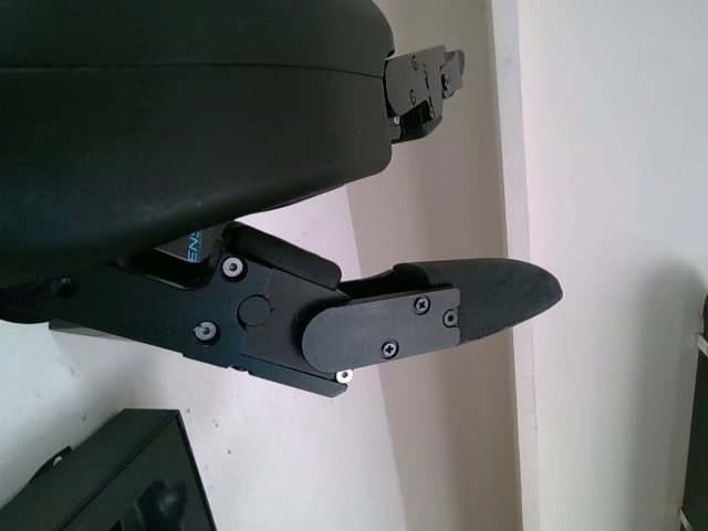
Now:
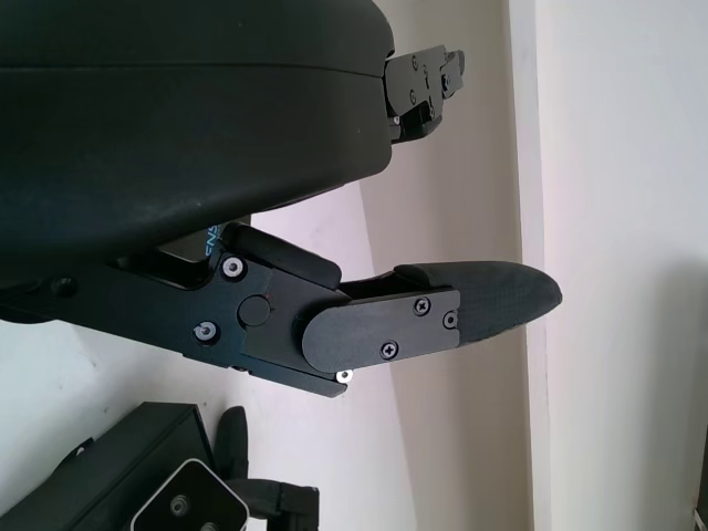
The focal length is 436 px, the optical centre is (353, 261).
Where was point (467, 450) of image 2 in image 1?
[456, 454]
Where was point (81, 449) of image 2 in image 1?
[58, 458]
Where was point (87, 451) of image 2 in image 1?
[66, 460]
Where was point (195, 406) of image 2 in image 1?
[178, 412]
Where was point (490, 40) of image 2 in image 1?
[475, 46]
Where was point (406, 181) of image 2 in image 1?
[393, 186]
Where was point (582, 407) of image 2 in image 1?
[569, 410]
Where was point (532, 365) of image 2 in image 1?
[519, 368]
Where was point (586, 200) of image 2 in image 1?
[571, 204]
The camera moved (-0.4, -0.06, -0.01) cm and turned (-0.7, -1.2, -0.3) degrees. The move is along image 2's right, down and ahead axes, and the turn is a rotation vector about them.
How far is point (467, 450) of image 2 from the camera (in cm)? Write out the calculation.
Same point in image 1: (456, 454)
Lens distortion: small
Without the rotation = (456, 454) rotated by (0.7, 1.2, 0.3) degrees = (464, 449)
Shift in x = 464 - 467 = -3 px, too small to triangulate
Depth by eye ≈ 64.6 cm
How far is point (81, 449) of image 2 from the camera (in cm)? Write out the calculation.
Same point in image 1: (58, 458)
Lens distortion: small
Without the rotation = (58, 458) rotated by (0.7, 1.2, 0.3) degrees = (72, 447)
Shift in x = 72 - 81 = -9 px, too small to triangulate
Depth by eye ≈ 19.6 cm
